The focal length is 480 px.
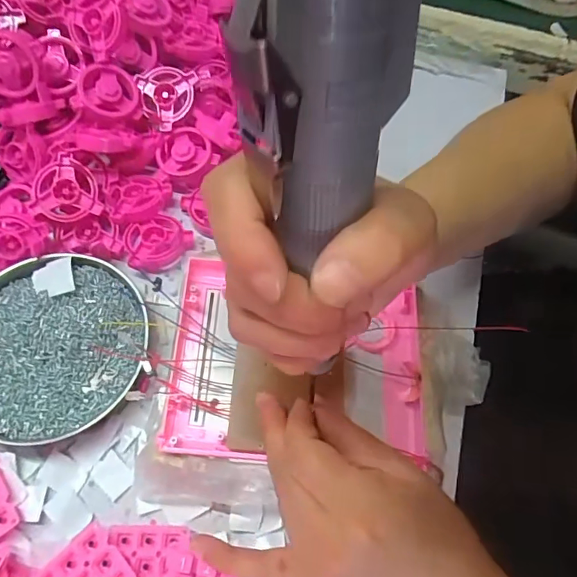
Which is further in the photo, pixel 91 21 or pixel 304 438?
pixel 91 21

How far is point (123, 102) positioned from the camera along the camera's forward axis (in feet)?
1.279

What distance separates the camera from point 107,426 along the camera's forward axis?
0.329 m

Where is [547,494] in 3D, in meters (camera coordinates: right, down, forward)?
(0.258, 0.206, 0.501)

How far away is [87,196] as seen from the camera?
0.368 m

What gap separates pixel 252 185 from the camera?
150 millimetres

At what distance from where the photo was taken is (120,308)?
0.349 meters

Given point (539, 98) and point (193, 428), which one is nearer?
point (193, 428)

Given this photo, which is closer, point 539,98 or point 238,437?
point 238,437

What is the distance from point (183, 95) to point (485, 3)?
0.380 meters

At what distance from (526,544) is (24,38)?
0.643 metres

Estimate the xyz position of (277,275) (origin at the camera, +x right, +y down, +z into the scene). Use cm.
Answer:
(-0.4, -0.4, 14.7)

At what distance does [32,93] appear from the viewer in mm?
371

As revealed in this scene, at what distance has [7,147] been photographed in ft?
1.262

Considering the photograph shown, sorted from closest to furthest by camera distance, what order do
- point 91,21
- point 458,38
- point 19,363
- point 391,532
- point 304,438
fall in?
point 391,532
point 304,438
point 19,363
point 91,21
point 458,38

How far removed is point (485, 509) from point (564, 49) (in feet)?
1.583

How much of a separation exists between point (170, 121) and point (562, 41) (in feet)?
1.387

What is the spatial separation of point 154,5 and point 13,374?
1.056ft

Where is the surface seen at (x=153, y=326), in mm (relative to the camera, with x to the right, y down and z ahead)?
(-102, 29, 357)

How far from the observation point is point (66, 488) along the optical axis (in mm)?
311

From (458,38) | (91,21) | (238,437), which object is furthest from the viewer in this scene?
(458,38)

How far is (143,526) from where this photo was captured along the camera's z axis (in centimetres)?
30.1

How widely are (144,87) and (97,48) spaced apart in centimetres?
4.6
